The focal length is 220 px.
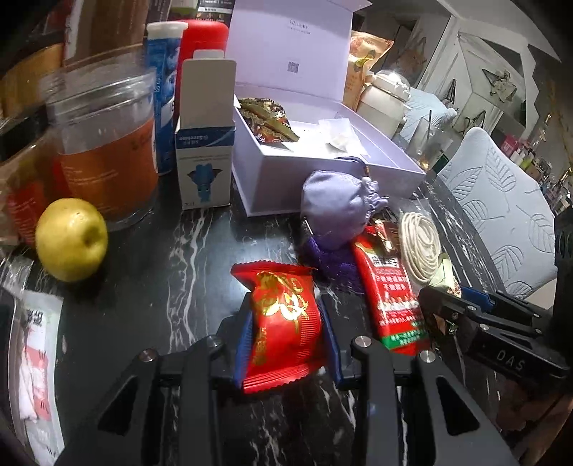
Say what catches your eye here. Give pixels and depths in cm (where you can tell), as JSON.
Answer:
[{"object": "blue-white carton", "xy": [204, 158], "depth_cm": 13.5}, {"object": "yellow apple", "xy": [72, 238]}]

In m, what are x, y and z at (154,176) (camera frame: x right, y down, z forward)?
(-0.102, -0.052, 0.144)

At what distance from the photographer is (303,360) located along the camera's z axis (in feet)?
0.312

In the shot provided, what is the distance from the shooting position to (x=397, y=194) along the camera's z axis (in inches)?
9.43

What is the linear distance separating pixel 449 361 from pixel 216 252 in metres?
0.226

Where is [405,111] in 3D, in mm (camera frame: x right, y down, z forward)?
(236, -258, 327)

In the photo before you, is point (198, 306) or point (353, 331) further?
point (198, 306)

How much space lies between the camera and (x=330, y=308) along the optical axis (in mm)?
103

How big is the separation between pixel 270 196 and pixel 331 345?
0.410ft

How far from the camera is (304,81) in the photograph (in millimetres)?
291

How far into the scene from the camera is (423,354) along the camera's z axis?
63mm

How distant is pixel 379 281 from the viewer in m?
0.160

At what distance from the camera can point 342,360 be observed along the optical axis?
6.9cm

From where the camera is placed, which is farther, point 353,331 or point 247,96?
point 247,96

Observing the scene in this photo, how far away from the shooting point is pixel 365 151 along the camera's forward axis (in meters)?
0.315

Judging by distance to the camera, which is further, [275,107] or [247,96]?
[247,96]

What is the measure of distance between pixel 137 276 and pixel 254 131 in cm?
20.5

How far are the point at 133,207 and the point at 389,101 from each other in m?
0.423
